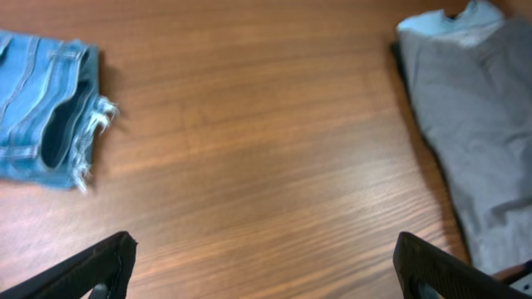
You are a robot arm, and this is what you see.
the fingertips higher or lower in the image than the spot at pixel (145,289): higher
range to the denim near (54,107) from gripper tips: 37.3 centimeters
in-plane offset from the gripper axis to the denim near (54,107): left: 26.9 centimeters, then down: 2.8 centimeters
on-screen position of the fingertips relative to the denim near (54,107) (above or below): below
